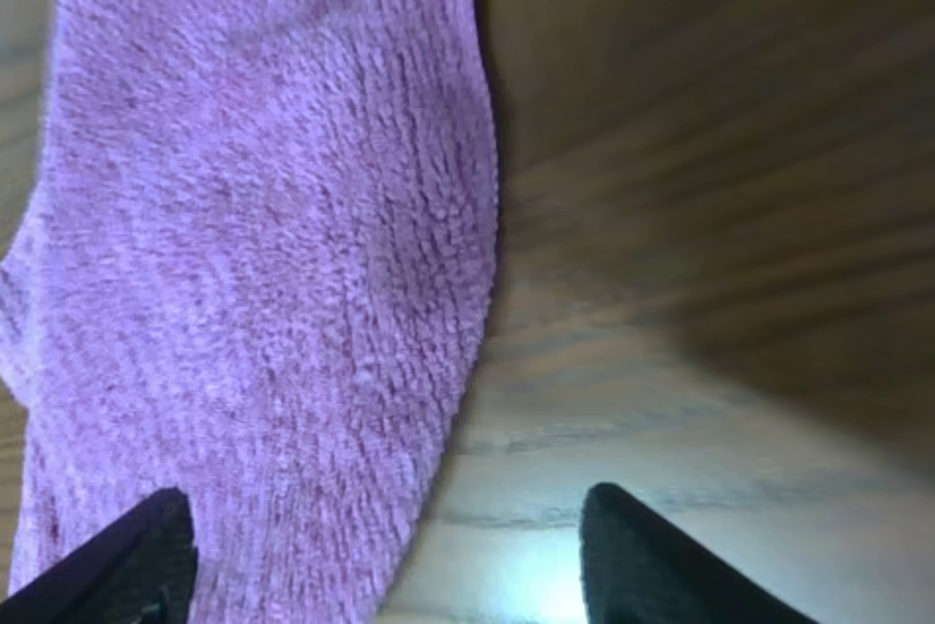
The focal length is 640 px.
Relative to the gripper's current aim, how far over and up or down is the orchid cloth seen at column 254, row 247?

Move 3.2 centimetres left and 1.6 centimetres up to align with the orchid cloth.

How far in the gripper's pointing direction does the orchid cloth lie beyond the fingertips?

Approximately 8.3 centimetres.

